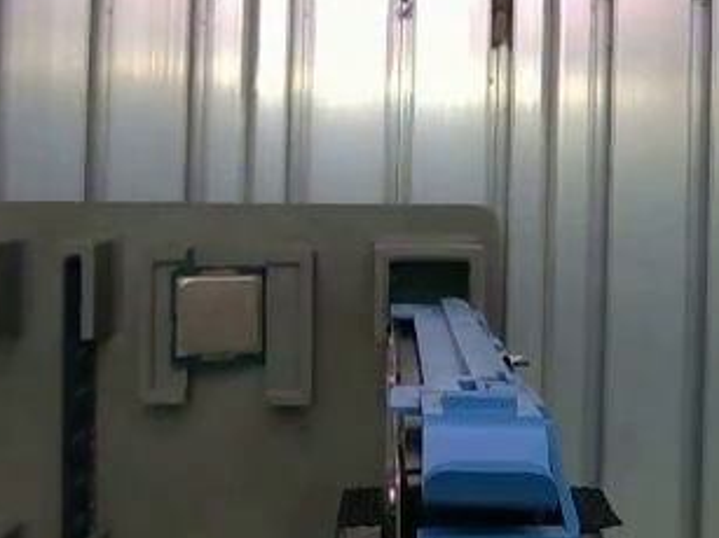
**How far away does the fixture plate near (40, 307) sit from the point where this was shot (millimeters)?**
368 mm

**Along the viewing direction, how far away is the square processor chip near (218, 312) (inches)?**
14.0 in

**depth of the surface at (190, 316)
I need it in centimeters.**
35.5 cm

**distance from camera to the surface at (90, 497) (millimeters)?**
372 mm

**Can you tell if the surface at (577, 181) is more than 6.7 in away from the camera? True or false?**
True

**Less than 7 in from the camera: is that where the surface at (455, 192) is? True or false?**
False

